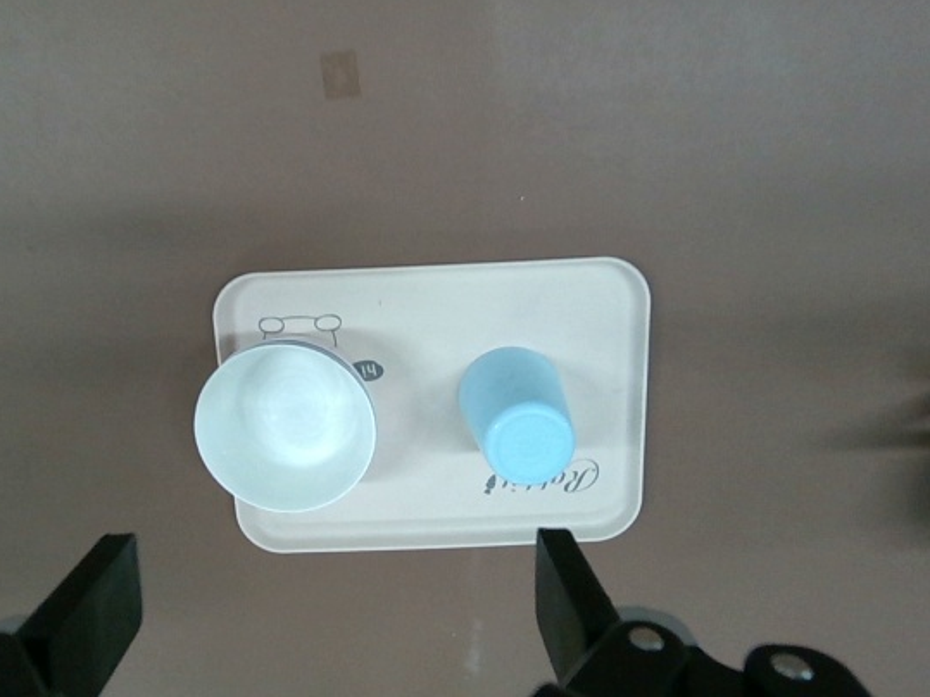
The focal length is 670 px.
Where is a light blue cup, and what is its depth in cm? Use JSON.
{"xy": [513, 408], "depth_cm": 40.6}
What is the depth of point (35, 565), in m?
0.53
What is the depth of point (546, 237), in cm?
46.3
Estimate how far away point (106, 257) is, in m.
0.47
